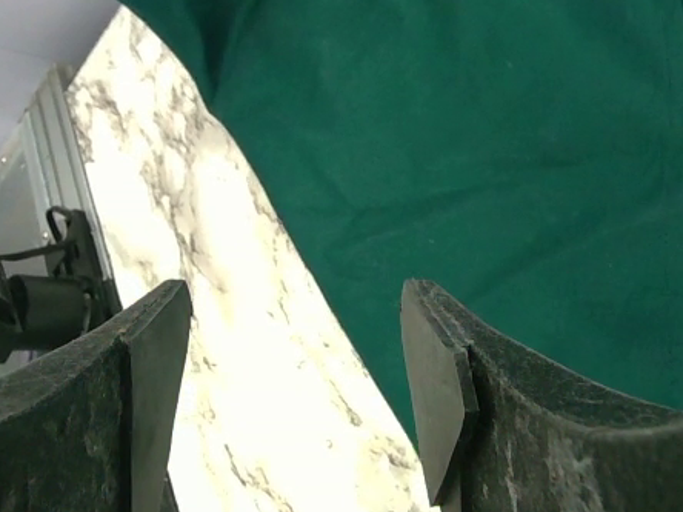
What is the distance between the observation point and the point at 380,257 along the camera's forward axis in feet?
0.906

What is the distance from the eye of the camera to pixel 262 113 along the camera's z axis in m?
0.337

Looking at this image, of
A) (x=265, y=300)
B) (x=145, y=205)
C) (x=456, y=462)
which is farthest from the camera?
(x=145, y=205)

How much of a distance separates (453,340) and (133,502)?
0.060m

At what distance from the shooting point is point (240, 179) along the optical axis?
0.419 m

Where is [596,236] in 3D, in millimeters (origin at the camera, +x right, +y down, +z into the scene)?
(90, -7, 217)

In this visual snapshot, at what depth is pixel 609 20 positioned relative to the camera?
0.228 metres

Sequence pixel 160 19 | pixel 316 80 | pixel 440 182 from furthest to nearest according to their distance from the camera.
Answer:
pixel 160 19, pixel 316 80, pixel 440 182

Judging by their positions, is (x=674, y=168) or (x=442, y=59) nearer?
(x=674, y=168)

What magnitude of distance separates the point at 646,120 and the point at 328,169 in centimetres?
14.6

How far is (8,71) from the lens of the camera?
2.046ft

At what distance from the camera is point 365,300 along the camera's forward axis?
0.280 m

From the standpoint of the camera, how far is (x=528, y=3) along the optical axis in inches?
9.56

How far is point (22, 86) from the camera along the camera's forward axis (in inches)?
25.45

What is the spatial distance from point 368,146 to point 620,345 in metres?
0.140

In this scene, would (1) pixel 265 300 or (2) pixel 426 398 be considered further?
(1) pixel 265 300

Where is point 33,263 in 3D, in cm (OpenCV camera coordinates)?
(-31.5, 0.8, 60.8)

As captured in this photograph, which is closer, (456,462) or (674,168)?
(456,462)

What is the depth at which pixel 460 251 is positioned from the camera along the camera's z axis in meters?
0.252

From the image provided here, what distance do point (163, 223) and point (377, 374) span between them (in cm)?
26.6

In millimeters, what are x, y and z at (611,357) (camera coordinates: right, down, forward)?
(94, 35, 216)

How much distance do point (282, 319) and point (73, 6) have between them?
43.4 cm
